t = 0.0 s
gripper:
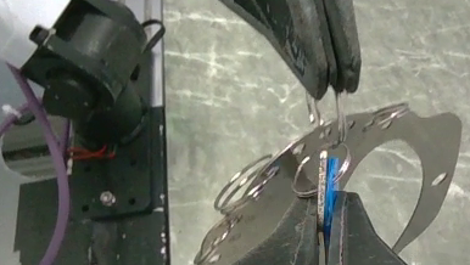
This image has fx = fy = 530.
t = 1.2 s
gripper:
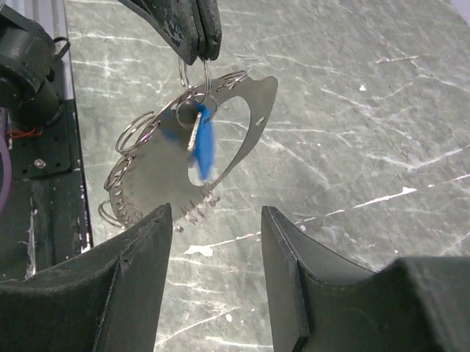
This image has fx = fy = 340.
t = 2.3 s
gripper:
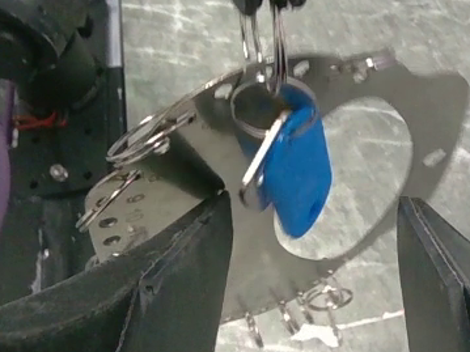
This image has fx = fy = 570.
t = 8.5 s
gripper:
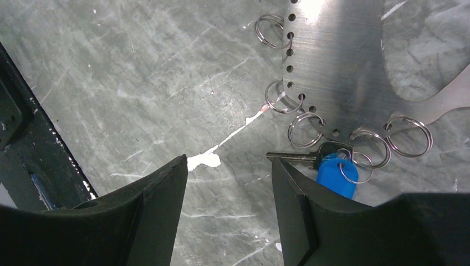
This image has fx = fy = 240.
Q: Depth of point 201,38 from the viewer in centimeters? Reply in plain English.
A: Looks like 16.4 cm.
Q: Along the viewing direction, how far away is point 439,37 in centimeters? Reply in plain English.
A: Its depth is about 11.8 cm.
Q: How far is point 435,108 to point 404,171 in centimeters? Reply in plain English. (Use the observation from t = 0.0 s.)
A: It comes to 8.3 cm.
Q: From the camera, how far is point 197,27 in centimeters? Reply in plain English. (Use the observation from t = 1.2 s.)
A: The depth is 11.4 cm.
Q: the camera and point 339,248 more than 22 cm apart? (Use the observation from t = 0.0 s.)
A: No.
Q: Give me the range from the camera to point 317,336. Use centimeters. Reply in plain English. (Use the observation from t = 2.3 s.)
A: The depth is 39.4 cm.
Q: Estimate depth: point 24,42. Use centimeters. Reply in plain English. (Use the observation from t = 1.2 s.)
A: It's about 35.0 cm away.
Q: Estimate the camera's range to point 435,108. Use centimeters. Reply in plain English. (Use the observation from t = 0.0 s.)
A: It's 51.7 cm away.
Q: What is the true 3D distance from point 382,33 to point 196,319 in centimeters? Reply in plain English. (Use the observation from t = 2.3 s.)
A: About 44.0 cm, straight-line.
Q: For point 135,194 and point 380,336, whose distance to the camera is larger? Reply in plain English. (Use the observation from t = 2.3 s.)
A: Point 380,336 is further.
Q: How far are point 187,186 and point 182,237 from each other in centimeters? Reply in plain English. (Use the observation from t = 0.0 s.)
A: Roughly 5.0 cm.
